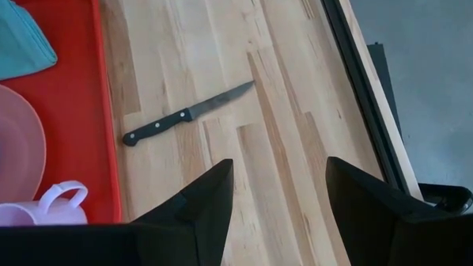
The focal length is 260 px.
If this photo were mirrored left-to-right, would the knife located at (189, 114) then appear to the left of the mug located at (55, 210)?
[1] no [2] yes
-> [2]
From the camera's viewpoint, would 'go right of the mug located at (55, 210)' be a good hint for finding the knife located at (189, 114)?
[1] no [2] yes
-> [2]
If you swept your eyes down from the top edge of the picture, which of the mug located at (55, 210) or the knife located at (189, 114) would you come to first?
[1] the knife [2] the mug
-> [1]
